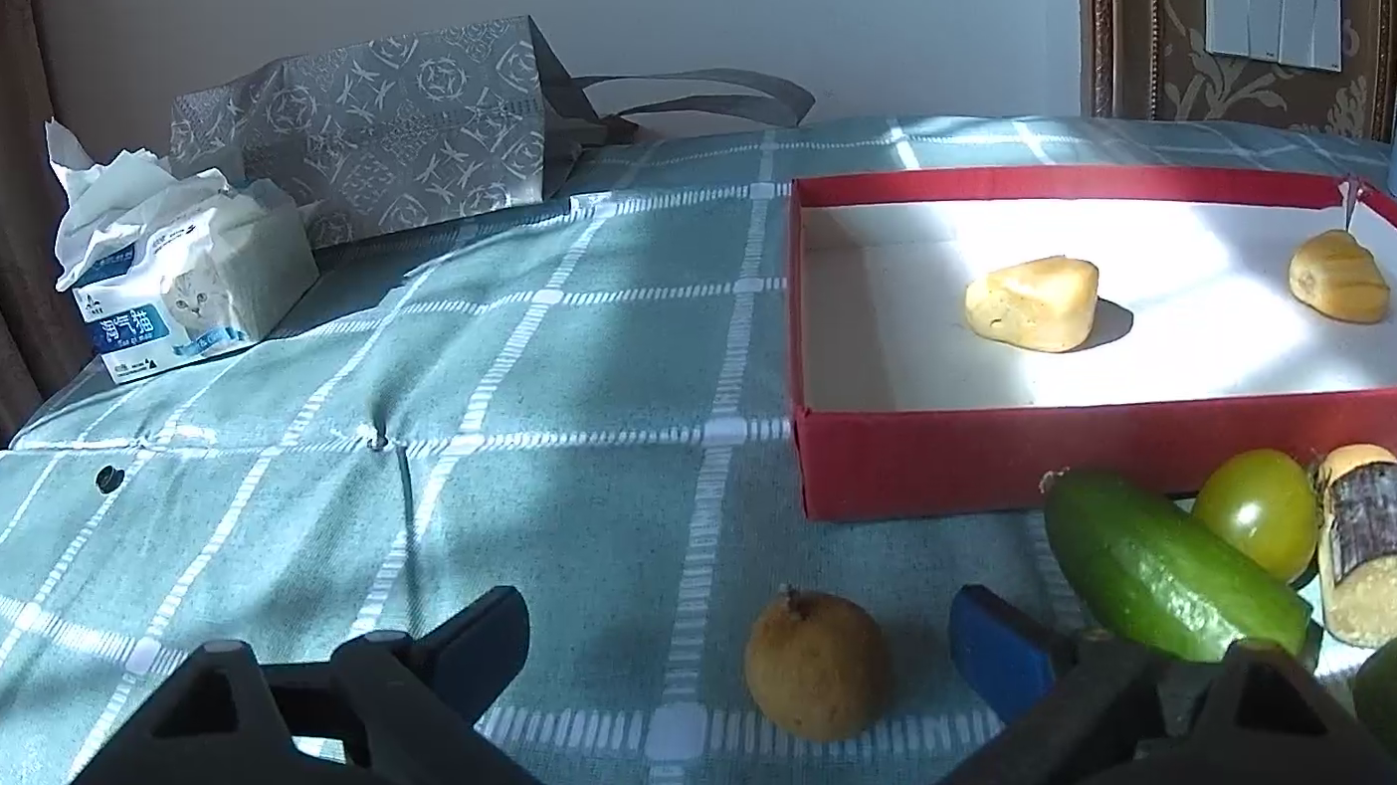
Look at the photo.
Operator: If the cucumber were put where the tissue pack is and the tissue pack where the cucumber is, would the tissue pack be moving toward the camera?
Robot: yes
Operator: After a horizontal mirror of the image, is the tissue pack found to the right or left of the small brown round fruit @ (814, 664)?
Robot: right
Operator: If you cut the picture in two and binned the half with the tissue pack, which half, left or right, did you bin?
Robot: left
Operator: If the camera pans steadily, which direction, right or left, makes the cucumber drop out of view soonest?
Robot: left
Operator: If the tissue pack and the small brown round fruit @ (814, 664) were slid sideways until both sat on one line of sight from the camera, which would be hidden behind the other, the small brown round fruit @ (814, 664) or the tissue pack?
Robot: the tissue pack
